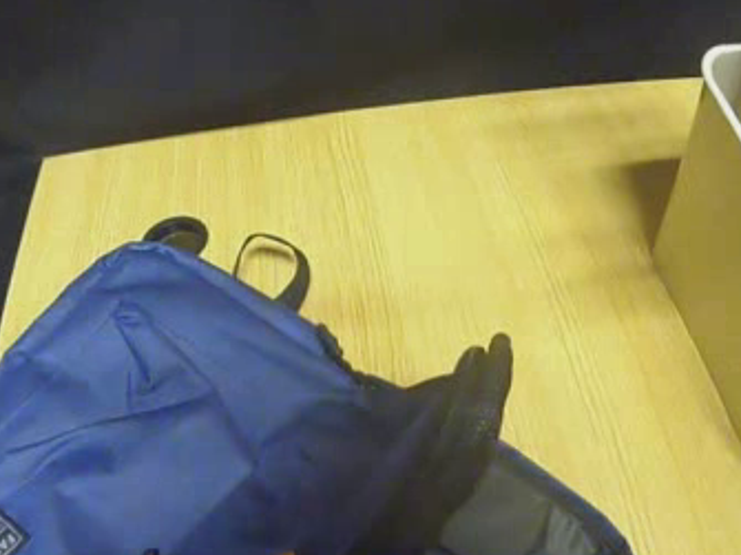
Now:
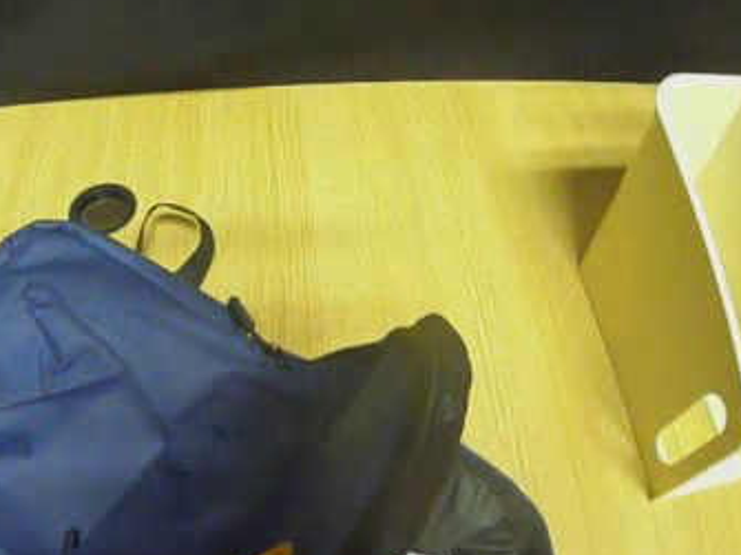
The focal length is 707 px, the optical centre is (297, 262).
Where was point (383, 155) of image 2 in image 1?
[447, 167]
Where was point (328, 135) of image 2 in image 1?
[390, 153]
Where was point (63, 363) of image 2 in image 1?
[150, 383]
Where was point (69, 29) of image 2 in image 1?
[128, 66]
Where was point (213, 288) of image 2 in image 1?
[308, 315]
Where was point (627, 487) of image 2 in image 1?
[727, 462]
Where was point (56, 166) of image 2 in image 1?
[124, 208]
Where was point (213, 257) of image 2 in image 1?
[309, 287]
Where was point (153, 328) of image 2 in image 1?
[243, 350]
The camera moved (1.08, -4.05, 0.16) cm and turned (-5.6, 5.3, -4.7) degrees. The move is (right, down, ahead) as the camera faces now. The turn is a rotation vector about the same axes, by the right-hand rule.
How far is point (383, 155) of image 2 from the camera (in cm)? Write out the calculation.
In image 1: (447, 167)
Lens distortion: too large to triangulate
Estimated depth ≈ 60.8 cm
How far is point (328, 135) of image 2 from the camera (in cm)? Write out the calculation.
In image 1: (390, 153)
Lens distortion: too large to triangulate
Estimated depth ≈ 62.3 cm
